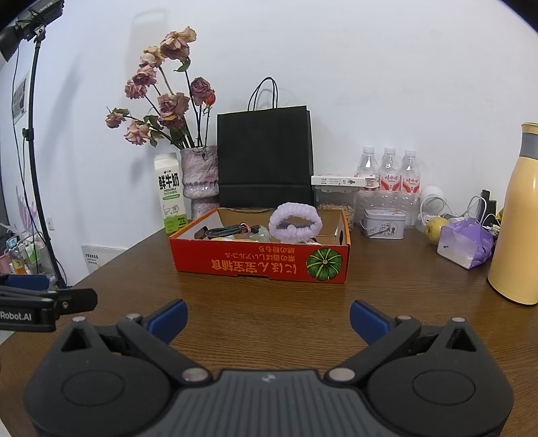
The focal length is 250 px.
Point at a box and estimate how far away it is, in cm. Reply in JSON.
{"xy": [311, 263], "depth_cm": 40.4}
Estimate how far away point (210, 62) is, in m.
0.645
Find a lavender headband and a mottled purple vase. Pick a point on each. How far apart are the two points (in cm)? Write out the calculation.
Lavender headband: pixel (281, 229), depth ≈ 44.9 cm
Mottled purple vase: pixel (198, 163), depth ≈ 65.3 cm
Offset across the image ≈ 29.4 cm
Depth offset = 65.3 - 44.9 = 20.4 cm
Total distance = sqrt(offset across the image^2 + depth offset^2) = sqrt(29.4^2 + 20.4^2) = 35.8 cm
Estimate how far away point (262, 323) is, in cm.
32.9
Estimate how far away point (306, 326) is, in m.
0.318
